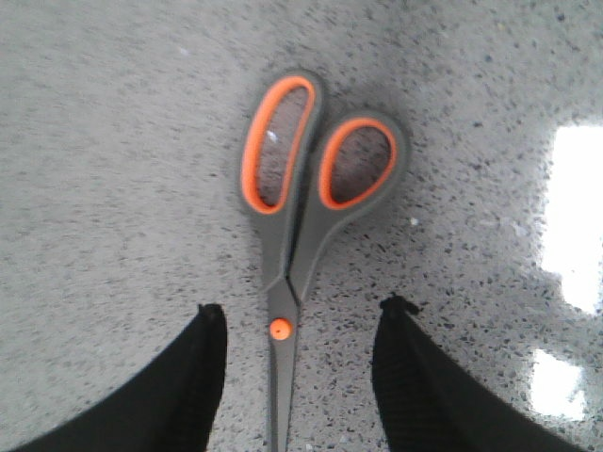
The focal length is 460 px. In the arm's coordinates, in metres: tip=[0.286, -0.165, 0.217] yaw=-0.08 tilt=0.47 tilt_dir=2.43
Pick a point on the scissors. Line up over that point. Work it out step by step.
Scissors: at (296, 225)
Going straight down, the gripper lands at: (380, 266)
Offset right in the image ≈ -0.039 m
Offset up in the image ≈ 0.016 m
Image right, in the arm's axes = (cos(yaw), sin(yaw)) = (cos(-0.08), sin(-0.08)) = (0.997, -0.080)
Image up, in the arm's axes = (-sin(yaw), cos(yaw)) = (0.080, 0.997)
Move = offset right · image right + offset up · image up = -0.039 · (0.997, -0.080) + 0.016 · (0.080, 0.997) = (-0.038, 0.019) m
New position = tip + move = (0.286, -0.165) + (-0.038, 0.019) = (0.248, -0.146) m
Distance to move = √((-0.038)² + 0.019²) = 0.042 m
Lined up already (within 0.02 m)? 0.042 ≥ 0.02, so no
